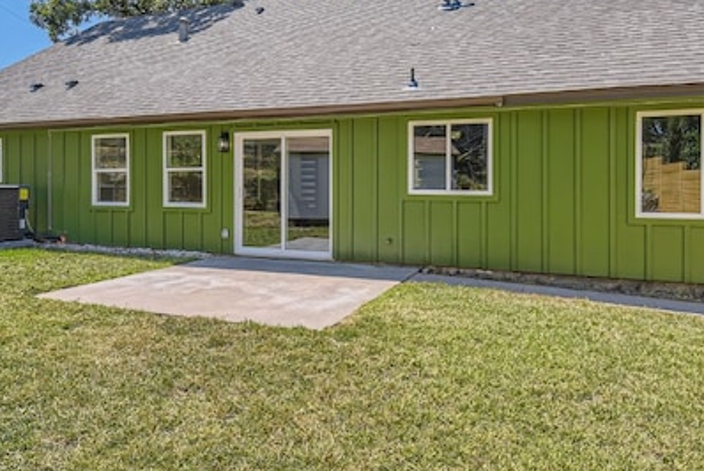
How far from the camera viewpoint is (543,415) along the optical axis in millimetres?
2974

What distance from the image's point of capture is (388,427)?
2905mm

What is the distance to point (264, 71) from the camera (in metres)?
8.90

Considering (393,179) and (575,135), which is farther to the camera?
(393,179)

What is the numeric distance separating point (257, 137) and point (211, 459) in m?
6.18

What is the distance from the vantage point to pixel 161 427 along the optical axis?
2987mm

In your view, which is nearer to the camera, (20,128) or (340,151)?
(340,151)

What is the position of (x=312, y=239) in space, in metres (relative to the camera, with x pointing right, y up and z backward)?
(-0.57, -0.04, -8.13)

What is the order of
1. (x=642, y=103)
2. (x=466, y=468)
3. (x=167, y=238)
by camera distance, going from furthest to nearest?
(x=167, y=238) > (x=642, y=103) > (x=466, y=468)

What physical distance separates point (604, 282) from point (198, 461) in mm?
5138

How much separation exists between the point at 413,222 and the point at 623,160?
2723 mm

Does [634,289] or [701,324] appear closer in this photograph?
[701,324]

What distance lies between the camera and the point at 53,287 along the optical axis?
6.23 m

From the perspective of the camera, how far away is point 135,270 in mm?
7251

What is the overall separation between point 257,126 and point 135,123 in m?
2.09

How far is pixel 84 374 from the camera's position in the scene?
3.70m

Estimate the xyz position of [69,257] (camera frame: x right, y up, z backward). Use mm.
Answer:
(-4099, -290, -8271)

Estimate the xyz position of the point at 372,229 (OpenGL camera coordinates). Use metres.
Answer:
(0.30, 0.11, -7.59)

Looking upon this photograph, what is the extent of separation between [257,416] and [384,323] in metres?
1.81

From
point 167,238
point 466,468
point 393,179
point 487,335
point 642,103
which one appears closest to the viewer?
point 466,468

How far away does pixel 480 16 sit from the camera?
8503 mm

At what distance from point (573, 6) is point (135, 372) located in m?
7.71

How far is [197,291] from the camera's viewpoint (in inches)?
238
